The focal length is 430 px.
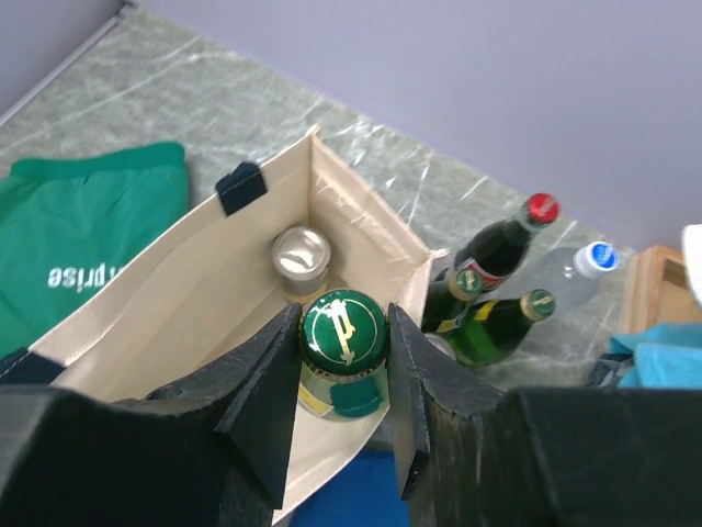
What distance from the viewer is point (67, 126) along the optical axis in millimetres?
601

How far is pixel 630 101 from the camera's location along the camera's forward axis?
0.474 meters

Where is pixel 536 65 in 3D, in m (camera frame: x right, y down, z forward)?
(0.203, -0.224, 0.490)

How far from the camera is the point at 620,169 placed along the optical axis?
0.549 m

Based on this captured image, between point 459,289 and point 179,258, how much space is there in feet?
0.770

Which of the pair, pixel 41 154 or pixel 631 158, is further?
pixel 41 154

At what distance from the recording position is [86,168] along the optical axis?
535 millimetres

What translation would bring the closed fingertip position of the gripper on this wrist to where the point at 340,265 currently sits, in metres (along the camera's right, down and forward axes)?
(-0.015, -0.014, 0.333)

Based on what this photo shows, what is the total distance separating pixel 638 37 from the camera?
0.420m

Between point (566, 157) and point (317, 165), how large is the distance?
384 millimetres

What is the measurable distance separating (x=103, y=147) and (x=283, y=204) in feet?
1.227

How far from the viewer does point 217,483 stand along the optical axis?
0.067 m

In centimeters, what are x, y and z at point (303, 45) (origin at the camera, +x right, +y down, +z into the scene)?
(-8.2, -31.3, 62.5)

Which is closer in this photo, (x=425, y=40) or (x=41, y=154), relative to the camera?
(x=425, y=40)

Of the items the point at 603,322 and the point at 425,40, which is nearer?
the point at 425,40

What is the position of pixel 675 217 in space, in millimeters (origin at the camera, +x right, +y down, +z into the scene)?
(421, -57, 568)

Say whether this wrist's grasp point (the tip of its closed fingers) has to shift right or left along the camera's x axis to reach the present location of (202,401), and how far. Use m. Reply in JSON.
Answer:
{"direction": "left", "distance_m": 0.020}

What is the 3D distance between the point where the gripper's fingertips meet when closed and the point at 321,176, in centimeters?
22.4

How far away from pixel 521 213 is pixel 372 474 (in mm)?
304

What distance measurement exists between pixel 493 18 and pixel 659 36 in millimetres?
162

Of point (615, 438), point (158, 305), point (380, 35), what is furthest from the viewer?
point (380, 35)

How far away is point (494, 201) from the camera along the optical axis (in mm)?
645

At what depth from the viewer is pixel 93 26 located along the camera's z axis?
69.7cm

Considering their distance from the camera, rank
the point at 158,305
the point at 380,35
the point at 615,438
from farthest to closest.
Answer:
the point at 380,35 → the point at 158,305 → the point at 615,438

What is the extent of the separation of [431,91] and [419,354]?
1.826 feet

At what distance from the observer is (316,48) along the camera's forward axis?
618 millimetres

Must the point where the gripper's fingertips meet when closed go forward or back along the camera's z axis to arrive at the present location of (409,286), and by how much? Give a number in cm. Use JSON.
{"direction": "forward", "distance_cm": 18.1}
